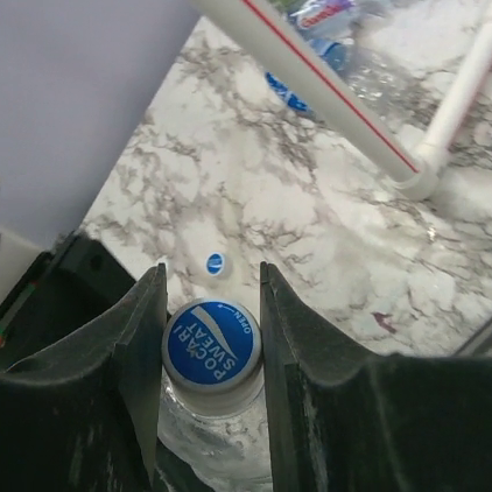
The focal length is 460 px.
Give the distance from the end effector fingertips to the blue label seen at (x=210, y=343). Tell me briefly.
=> Measured at the fingertips, my distance to the blue label seen at (x=210, y=343) is 29 mm.
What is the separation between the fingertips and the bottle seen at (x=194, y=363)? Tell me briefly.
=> Measured at the fingertips, my distance to the bottle seen at (x=194, y=363) is 33 mm.
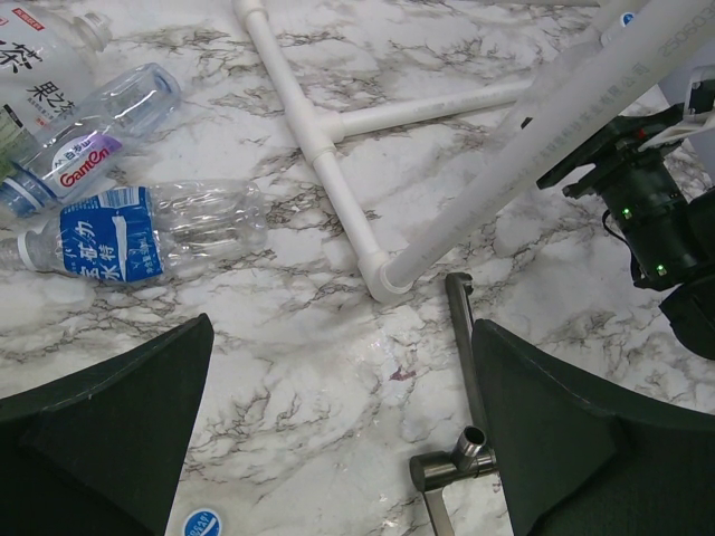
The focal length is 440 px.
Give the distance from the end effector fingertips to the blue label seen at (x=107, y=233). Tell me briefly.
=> Measured at the fingertips, my distance to the blue label seen at (x=107, y=233) is 292 mm.
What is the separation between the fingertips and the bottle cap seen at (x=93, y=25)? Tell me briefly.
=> Measured at the fingertips, my distance to the bottle cap seen at (x=93, y=25) is 431 mm.
